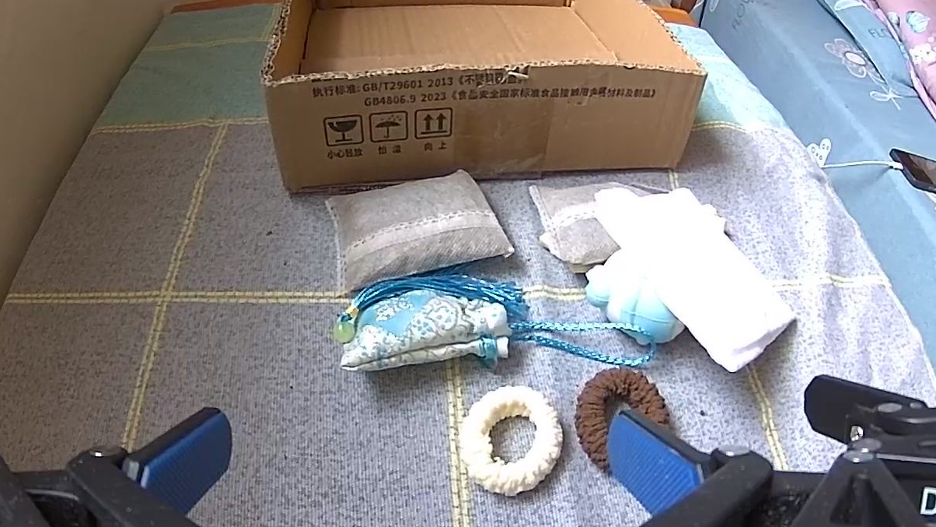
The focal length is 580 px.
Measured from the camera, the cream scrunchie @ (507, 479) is 21.8 centimetres away.
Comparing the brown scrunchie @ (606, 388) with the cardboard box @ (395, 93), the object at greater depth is the cardboard box.
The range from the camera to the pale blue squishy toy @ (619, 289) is 25.7 centimetres.
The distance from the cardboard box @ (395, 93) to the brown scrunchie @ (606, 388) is 18.0 centimetres.
